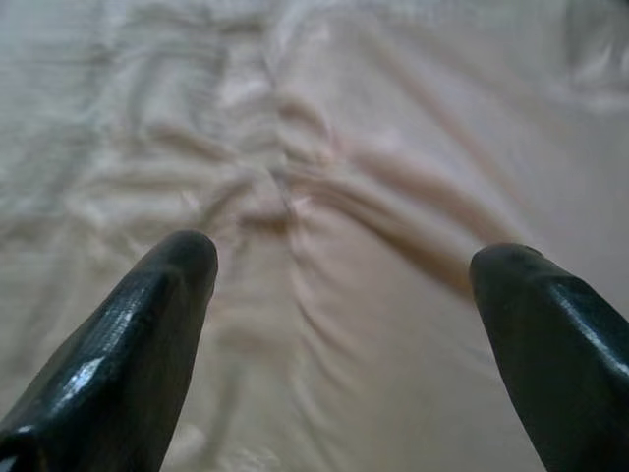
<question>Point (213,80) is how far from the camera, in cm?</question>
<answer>50 centimetres</answer>
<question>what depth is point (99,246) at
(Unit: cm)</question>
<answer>38 centimetres</answer>
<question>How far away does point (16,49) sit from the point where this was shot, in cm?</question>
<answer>49 centimetres</answer>
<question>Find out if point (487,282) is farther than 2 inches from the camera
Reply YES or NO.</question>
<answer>YES</answer>
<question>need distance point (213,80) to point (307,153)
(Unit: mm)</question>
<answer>237 millimetres</answer>
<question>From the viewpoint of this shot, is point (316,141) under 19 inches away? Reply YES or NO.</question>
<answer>YES</answer>
